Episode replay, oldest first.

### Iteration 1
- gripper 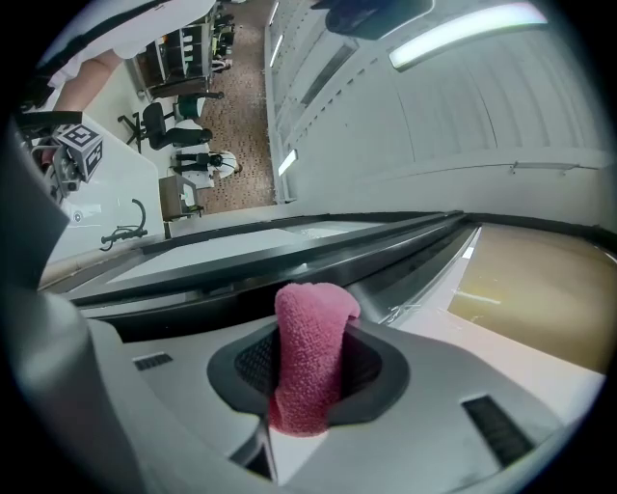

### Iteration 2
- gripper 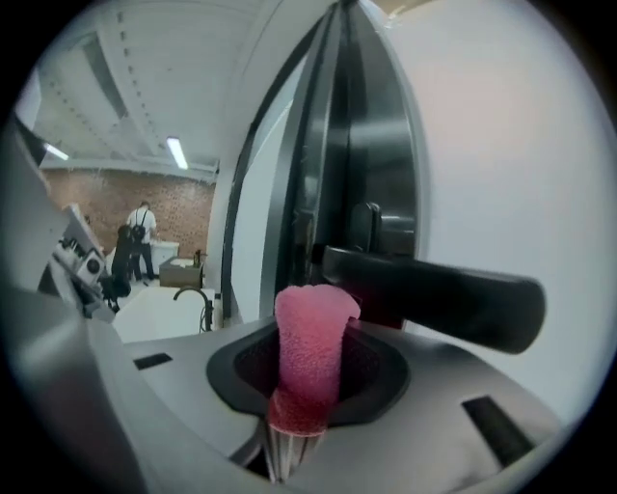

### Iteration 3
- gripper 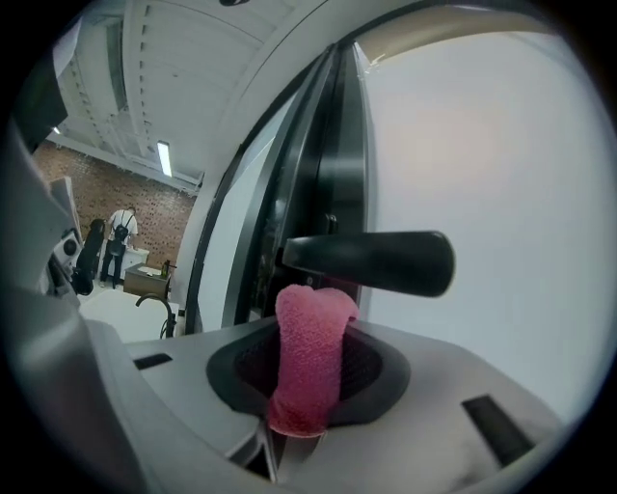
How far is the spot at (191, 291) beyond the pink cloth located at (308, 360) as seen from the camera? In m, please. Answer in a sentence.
The distance from the camera to the spot at (191, 291) minus the distance to the pink cloth located at (308, 360) comes out to 1.19 metres.
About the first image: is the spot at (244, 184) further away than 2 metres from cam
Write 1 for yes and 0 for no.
1
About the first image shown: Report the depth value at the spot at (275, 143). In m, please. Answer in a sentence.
The camera is separated from the spot at (275, 143) by 3.37 metres.
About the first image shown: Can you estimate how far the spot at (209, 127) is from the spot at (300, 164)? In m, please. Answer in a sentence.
Going straight from the spot at (300, 164) to the spot at (209, 127) covers 2.68 metres.
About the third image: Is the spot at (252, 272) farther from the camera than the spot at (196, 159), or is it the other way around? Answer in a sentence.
Between the spot at (252, 272) and the spot at (196, 159), the one lying at greater depth is the spot at (196, 159).
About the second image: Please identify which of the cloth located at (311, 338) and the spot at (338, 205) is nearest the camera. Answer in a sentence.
Between the cloth located at (311, 338) and the spot at (338, 205), the one that comes first in depth is the cloth located at (311, 338).
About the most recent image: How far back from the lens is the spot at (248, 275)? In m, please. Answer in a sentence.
Along the camera's viewing axis, the spot at (248, 275) is 0.17 metres out.
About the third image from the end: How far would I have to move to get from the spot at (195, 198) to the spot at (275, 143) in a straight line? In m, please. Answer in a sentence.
The vector from the spot at (195, 198) to the spot at (275, 143) has a length of 2.63 metres.
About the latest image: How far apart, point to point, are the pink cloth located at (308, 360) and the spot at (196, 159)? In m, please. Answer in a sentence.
The Euclidean distance from the pink cloth located at (308, 360) to the spot at (196, 159) measures 3.30 metres.
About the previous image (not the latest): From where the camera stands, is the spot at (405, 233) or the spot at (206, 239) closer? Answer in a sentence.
Of the spot at (206, 239) and the spot at (405, 233), the one nearer the lens is the spot at (405, 233).
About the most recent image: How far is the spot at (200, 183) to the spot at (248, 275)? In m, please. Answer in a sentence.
The distance from the spot at (200, 183) to the spot at (248, 275) is 3.79 metres.
